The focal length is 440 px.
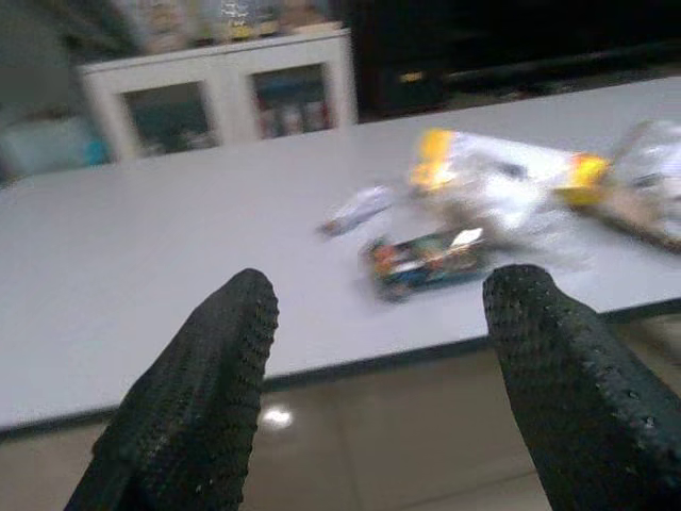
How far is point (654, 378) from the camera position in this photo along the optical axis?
0.202 ft

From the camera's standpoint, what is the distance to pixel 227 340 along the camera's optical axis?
0.072 metres

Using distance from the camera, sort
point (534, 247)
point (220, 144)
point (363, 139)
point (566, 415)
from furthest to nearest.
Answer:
point (220, 144) > point (363, 139) > point (534, 247) > point (566, 415)

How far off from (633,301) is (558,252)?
79 millimetres

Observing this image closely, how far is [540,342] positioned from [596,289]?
1.067 feet

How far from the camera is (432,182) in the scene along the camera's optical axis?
502 millimetres

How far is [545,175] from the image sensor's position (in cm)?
47.7

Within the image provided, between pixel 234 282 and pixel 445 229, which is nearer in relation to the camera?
pixel 234 282

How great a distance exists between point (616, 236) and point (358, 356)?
28.3 cm

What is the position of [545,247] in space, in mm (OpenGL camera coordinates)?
(183, 7, -392)

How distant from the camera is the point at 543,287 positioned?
8.3cm

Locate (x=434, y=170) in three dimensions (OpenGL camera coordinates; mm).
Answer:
(108, 99, -513)

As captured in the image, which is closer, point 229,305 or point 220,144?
point 229,305

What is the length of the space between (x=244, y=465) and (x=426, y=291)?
0.314 meters

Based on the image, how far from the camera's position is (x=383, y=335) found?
0.332 meters

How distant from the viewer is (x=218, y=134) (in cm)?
122.9

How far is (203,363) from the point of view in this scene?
0.218ft

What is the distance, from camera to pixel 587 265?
380 millimetres

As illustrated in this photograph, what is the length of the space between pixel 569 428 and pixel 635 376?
0.50 inches

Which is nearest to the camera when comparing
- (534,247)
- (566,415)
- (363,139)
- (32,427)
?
(566,415)

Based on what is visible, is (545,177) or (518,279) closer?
(518,279)

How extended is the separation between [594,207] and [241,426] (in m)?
0.456

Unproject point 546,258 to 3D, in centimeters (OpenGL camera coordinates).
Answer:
(18.4, -0.3, -39.1)
